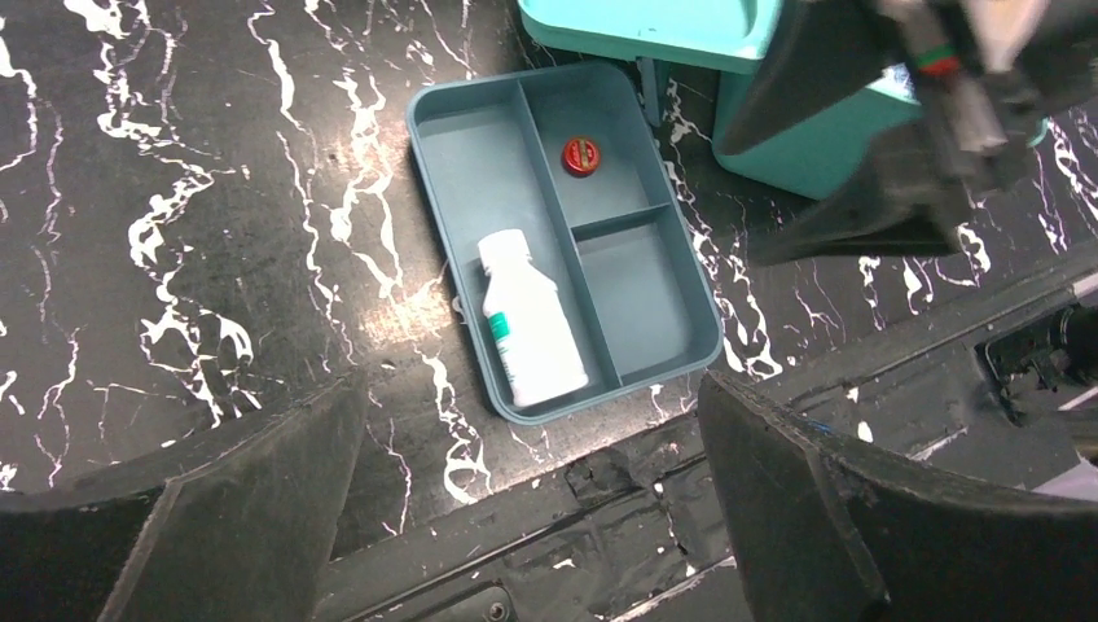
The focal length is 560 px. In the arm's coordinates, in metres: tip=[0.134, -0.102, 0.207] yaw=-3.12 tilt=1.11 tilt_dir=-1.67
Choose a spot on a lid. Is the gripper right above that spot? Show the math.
Lid: pixel (505, 249)
Going straight down, the gripper lands at: (453, 415)
Offset right in the picture ≈ 0.023 m
Offset up in the picture ≈ 0.094 m
Picture right, in the arm's axes = (cos(yaw), sin(yaw)) = (cos(-3.12), sin(-3.12)) = (-1.000, -0.022)
Picture up, in the arm's axes = (-sin(yaw), cos(yaw)) = (0.022, -1.000)
Move = offset right × picture right + offset up × picture up = 0.023 × (-1.000, -0.022) + 0.094 × (0.022, -1.000) = (-0.021, -0.095) m
Goal = tip + move = (0.134, -0.102) + (-0.021, -0.095) = (0.113, -0.197) m
Length of the move = √((-0.021)² + (-0.095)²) = 0.097 m
Lined up (within 0.02 m)? 0.097 ≥ 0.02, so no
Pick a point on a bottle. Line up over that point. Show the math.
Bottle: pixel (523, 311)
Going straight down, the gripper lands at: (453, 415)
Offset right in the picture ≈ 0.033 m
Offset up in the picture ≈ 0.056 m
Picture right, in the arm's axes = (cos(yaw), sin(yaw)) = (cos(-3.12), sin(-3.12)) = (-1.000, -0.022)
Picture up, in the arm's axes = (-sin(yaw), cos(yaw)) = (0.022, -1.000)
Move = offset right × picture right + offset up × picture up = 0.033 × (-1.000, -0.022) + 0.056 × (0.022, -1.000) = (-0.032, -0.057) m
Goal = tip + move = (0.134, -0.102) + (-0.032, -0.057) = (0.102, -0.159) m
Length of the move = √((-0.032)² + (-0.057)²) = 0.065 m
Lined up to begin with (within 0.02 m)? 0.065 ≥ 0.02, so no
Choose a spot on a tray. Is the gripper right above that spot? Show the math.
Tray: pixel (493, 126)
Going straight down, the gripper lands at: (453, 415)
Offset right in the picture ≈ 0.019 m
Offset up in the picture ≈ 0.193 m
Picture right, in the arm's axes = (cos(yaw), sin(yaw)) = (cos(-3.12), sin(-3.12)) = (-1.000, -0.022)
Picture up, in the arm's axes = (-sin(yaw), cos(yaw)) = (0.022, -1.000)
Move = offset right × picture right + offset up × picture up = 0.019 × (-1.000, -0.022) + 0.193 × (0.022, -1.000) = (-0.015, -0.193) m
Goal = tip + move = (0.134, -0.102) + (-0.015, -0.193) = (0.119, -0.295) m
Length of the move = √((-0.015)² + (-0.193)²) = 0.194 m
Lined up (within 0.02 m)? 0.194 ≥ 0.02, so no
